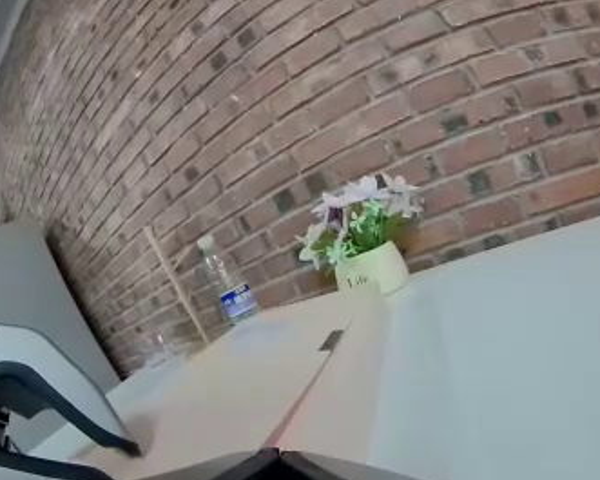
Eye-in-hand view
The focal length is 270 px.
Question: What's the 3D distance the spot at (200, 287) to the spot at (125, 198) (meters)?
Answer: Around 0.37 meters.

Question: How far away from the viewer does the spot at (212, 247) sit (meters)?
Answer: About 0.51 meters from the camera.

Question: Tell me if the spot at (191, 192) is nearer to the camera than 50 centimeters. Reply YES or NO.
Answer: NO

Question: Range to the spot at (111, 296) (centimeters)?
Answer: I'd estimate 89 centimeters.

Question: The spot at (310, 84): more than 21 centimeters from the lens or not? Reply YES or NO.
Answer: YES

